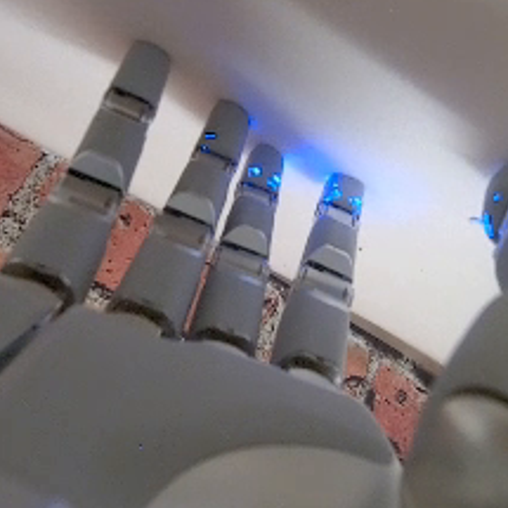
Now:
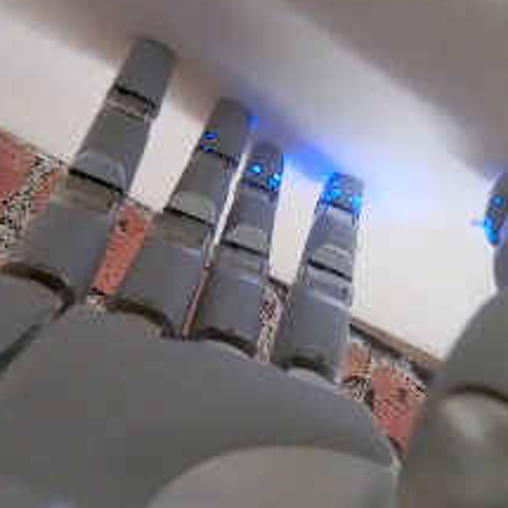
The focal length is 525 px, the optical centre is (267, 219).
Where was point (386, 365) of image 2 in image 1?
[387, 365]
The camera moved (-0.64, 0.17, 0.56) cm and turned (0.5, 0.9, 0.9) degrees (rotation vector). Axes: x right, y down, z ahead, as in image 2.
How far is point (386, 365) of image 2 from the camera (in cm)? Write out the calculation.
Match in image 1: (387, 365)
Lens distortion: small, but non-square pixels can throw off triangulation
Estimated depth ~ 42.0 cm
